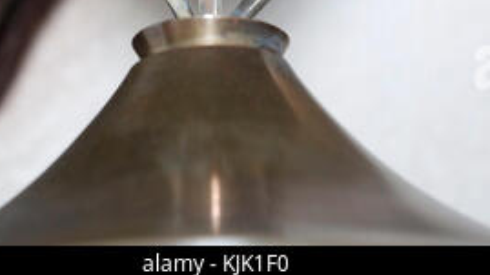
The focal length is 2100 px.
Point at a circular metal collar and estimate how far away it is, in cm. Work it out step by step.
Position in the image: (210, 35)
Edges: (133, 39), (285, 33)
Size in pixels = √((285 - 133)² + (39 - 33)²) = 152 px
Real size ≈ 3.3 cm
Distance = focal length × real size / size in pixels = 2100 × 3.3 / 152 = 45.6 cm
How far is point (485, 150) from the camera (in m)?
0.508
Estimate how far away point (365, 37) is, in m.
0.528
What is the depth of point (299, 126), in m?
0.443
